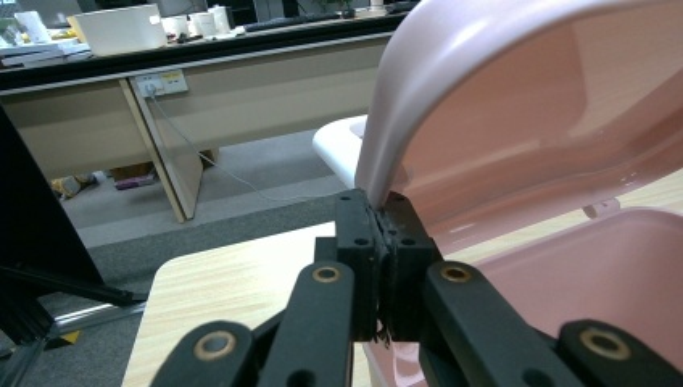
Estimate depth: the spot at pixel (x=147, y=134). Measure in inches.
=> 55.4 in
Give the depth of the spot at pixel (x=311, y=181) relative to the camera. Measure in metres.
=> 1.818 m
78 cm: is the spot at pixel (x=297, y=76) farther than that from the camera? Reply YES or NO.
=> YES
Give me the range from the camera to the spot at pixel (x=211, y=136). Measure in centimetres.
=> 148.7 cm
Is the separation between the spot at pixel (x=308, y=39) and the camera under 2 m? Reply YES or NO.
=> YES
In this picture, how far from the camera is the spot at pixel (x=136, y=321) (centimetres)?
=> 115.4 cm
